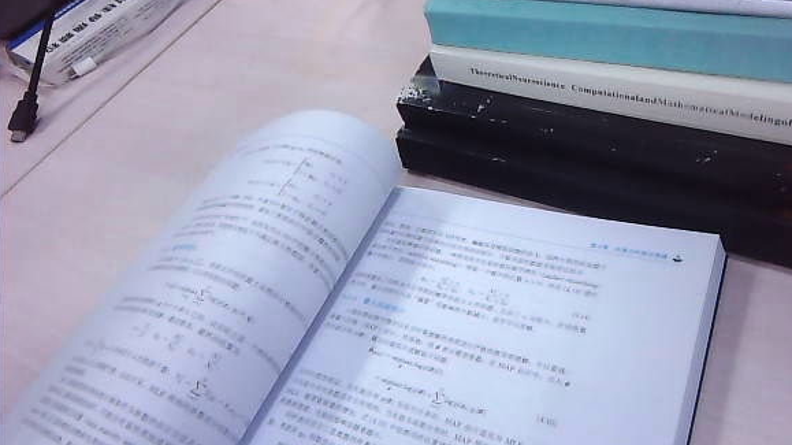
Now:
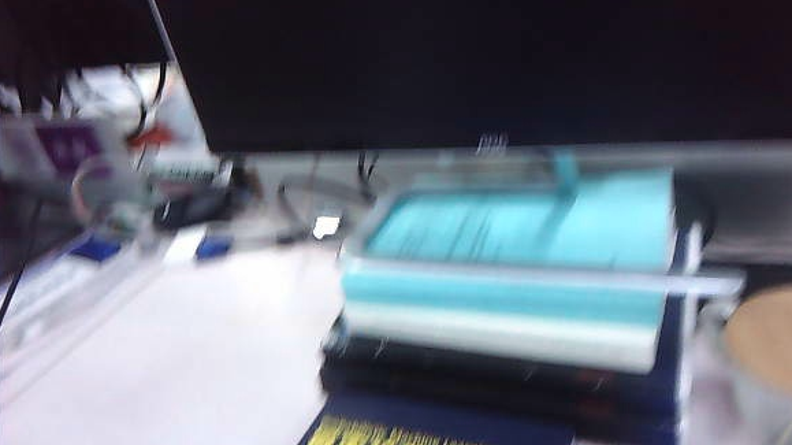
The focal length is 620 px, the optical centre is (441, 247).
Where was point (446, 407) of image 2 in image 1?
[566, 195]
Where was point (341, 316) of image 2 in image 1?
[429, 58]
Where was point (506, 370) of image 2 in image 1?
[666, 150]
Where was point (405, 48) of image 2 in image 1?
out of view
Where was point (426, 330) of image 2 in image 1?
[547, 84]
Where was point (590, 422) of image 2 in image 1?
[789, 237]
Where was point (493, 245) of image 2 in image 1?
out of view
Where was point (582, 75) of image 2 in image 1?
out of view
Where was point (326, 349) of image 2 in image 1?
[406, 104]
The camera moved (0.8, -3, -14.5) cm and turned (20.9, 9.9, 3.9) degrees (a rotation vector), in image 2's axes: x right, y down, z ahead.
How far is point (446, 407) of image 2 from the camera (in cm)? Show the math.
In image 1: (566, 195)
Lens distortion: small
With the camera's turn undone = (566, 195) rotated by (-20.9, -9.9, -3.9) degrees = (463, 420)
Parallax in x = 463 - 446 = 17 px
Pixels from centre = 463 - 441 = 22 px
Depth = (focal length * move right - pixels from centre * move ahead) / parallax = (620 * 0.8 - 22 * (-14.5)) / 17 = (496 - (-319)) / 17 = 815 / 17 = 47.9 cm
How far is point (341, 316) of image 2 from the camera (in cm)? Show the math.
In image 1: (429, 58)
Lens distortion: small
With the camera's turn undone = (429, 58) rotated by (-20.9, -9.9, -3.9) degrees = (317, 294)
Parallax in x = 317 - 341 = -24 px
Pixels from centre = 317 - 441 = -124 px
Depth = (focal length * move right - pixels from centre * move ahead) / parallax = (620 * 0.8 - (-124) * (-14.5)) / (-24) = (496 - 1798) / (-24) = -1302 / (-24) = 54.2 cm
